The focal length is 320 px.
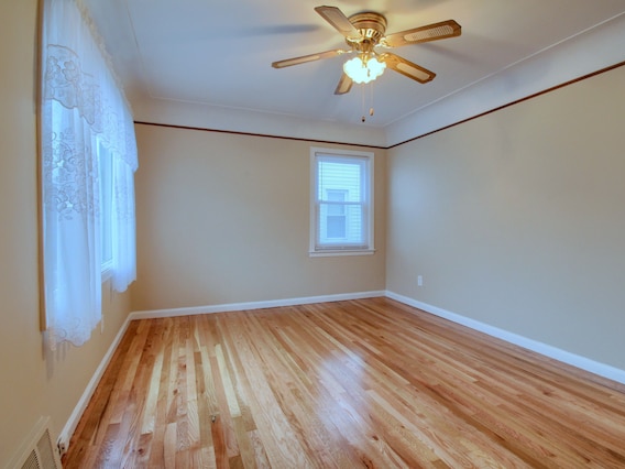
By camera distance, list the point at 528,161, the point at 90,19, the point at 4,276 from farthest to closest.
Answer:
the point at 528,161 → the point at 90,19 → the point at 4,276

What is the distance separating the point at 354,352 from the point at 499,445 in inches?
51.6

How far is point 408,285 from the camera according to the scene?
14.6 feet

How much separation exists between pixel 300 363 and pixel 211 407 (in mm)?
818

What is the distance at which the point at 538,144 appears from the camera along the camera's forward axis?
2833 mm

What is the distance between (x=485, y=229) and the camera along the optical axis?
11.0ft

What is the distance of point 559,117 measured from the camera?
2675mm

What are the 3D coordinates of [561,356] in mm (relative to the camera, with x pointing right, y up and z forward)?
(2059, -1004, 2681)

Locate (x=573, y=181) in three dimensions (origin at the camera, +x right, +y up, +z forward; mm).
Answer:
(2094, 427, 2601)

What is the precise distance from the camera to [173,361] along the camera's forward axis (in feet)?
8.61

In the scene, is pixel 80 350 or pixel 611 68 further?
pixel 611 68

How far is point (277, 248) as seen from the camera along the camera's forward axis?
170 inches

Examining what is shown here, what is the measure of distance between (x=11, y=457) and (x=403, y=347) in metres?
2.63

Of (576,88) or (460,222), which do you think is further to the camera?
(460,222)

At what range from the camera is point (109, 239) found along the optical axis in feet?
9.13

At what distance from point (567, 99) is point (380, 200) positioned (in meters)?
2.56

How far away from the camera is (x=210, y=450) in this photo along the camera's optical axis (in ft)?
5.25

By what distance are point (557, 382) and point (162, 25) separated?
149 inches

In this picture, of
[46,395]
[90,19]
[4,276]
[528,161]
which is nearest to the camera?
[4,276]

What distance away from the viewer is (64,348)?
1.68 meters

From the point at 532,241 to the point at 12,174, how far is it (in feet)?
11.6

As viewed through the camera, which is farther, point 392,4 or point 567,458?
point 392,4

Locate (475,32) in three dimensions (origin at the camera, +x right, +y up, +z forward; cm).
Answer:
(120, 148, 238)
